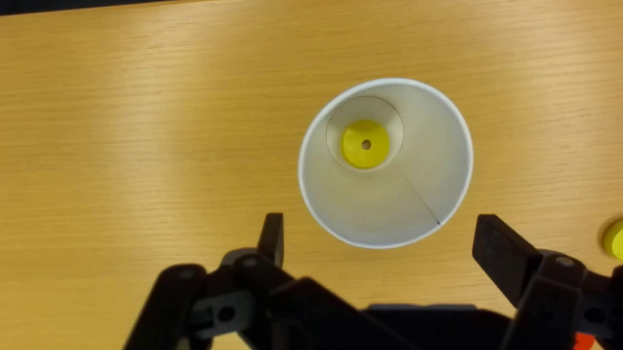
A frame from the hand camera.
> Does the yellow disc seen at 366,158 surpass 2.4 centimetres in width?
Yep
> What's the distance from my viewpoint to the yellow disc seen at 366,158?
28.2 centimetres from the camera.
